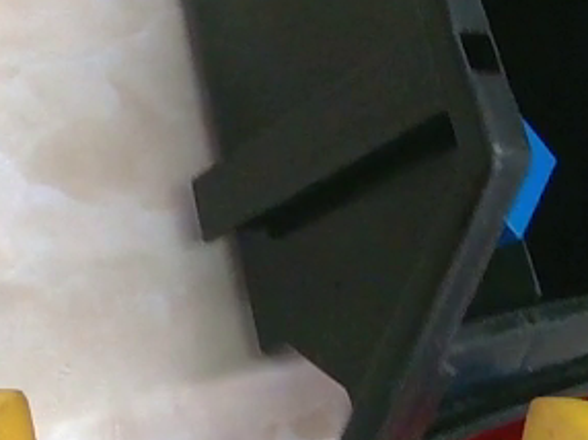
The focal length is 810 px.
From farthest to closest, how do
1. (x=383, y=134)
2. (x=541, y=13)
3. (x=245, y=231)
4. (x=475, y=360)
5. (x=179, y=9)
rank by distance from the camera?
(x=541, y=13) → (x=179, y=9) → (x=245, y=231) → (x=475, y=360) → (x=383, y=134)

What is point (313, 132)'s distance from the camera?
140mm

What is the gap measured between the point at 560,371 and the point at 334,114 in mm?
81

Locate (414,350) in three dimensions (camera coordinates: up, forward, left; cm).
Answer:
(-1.9, 12.4, -1.8)

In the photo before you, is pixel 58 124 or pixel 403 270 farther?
pixel 58 124

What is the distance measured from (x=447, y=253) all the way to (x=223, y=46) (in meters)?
0.084

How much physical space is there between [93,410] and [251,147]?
0.190 feet

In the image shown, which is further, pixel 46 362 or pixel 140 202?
pixel 140 202

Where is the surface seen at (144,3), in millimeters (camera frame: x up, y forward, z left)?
(51, 187, 35)

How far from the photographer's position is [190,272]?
0.577ft

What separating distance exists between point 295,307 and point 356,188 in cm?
3.1

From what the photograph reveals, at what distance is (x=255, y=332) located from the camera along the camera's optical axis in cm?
18.2

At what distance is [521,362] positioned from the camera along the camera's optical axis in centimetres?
16.4

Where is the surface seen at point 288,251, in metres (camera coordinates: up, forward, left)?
(-0.006, 0.159, 0.001)

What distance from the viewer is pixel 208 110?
19.1 cm

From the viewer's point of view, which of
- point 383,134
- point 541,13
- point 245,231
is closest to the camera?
point 383,134

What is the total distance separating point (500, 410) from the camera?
0.162m

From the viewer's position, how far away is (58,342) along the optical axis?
15.4cm

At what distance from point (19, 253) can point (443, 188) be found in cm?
8.2

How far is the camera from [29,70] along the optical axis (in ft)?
0.539

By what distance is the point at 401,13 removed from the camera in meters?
0.128

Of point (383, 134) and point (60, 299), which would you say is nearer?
point (383, 134)
